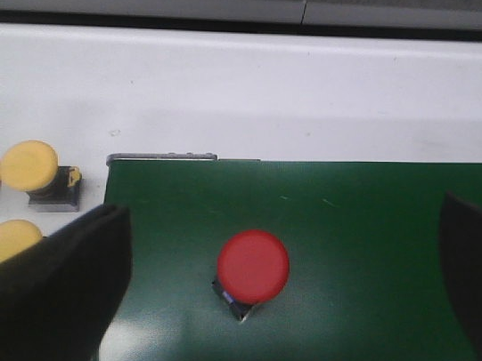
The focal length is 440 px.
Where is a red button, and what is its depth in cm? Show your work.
Pixel: (254, 269)
Opposite edges: (229, 240), (273, 298)
Size in the image = sqrt((273 - 229)**2 + (298 - 240)**2) = 73 px
Actual size ~ 3.6 cm
Depth = focal length * actual size / size in the image = 440 * 3.6 / 73 = 21.7 cm
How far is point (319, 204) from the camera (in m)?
0.327
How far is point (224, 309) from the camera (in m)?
0.288
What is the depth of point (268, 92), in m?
0.441
